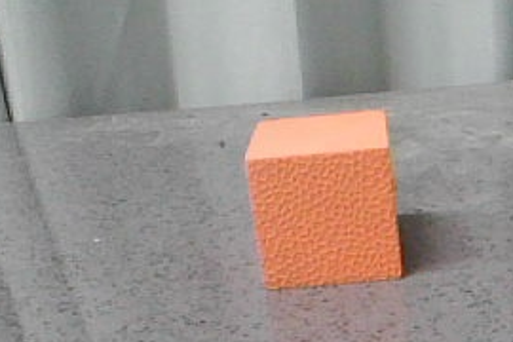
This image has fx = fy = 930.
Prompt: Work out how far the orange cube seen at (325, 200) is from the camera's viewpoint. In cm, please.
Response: 39

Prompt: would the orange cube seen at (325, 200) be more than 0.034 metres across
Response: Yep

